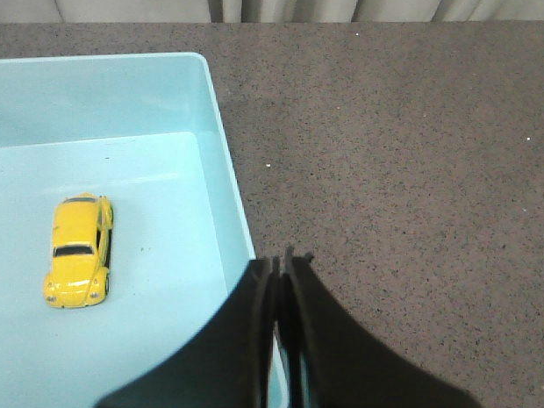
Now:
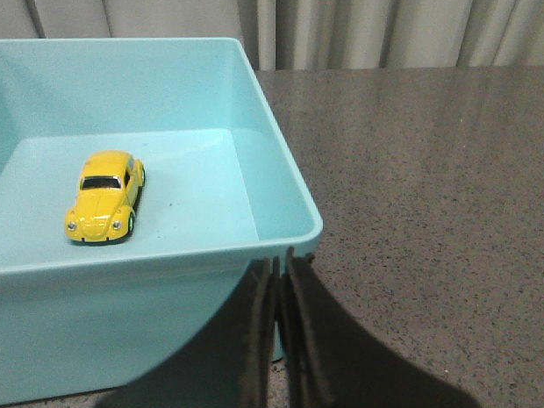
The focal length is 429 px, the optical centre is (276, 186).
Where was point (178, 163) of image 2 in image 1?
[144, 187]
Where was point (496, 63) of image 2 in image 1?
[472, 18]
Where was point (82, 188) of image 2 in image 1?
[55, 255]
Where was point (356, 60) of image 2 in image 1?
[329, 12]
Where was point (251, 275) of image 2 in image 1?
on the gripper
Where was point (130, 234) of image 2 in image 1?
[107, 295]
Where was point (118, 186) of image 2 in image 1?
[91, 252]
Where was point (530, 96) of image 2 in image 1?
[495, 76]
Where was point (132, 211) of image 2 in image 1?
[106, 272]
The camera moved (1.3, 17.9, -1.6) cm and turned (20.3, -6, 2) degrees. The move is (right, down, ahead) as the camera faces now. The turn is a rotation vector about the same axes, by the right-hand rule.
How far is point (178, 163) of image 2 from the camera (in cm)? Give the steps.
Match in image 1: (144, 187)
Lens distortion: small
Without the rotation = (144, 187) rotated by (-20.3, 6, -2) degrees = (188, 348)
Parallax in y = 348 - 163 = 185 px
Pixels from centre = 348 - 186 = 162 px
Depth = (focal length · move down - pixels from centre · move ahead) / parallax = (429 · 17.9 - 162 · (-1.6)) / 185 = (7679.1 - (-259.2)) / 185 = 7938.3 / 185 = 42.9 cm
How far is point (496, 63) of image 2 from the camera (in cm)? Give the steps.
Match in image 1: (472, 18)
Lens distortion: small
Without the rotation = (472, 18) rotated by (-20.3, 6, -2) degrees = (509, 166)
Parallax in y = 166 - 63 = 103 px
Pixels from centre = 166 - 186 = -20 px
Depth = (focal length · move down - pixels from centre · move ahead) / parallax = (429 · 17.9 - (-20) · (-1.6)) / 103 = (7679.1 - 32) / 103 = 7647.1 / 103 = 74.2 cm
